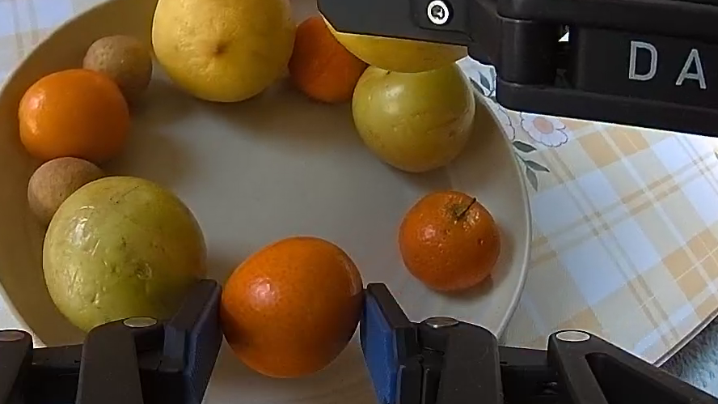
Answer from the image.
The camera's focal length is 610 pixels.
Looking at the picture, what's the actual width of the orange at pixel <292, 304>? 34 mm
Please determine how far apart the lemon at pixel <225, 22> and the small brown kiwi at pixel <63, 176> are. 76 mm
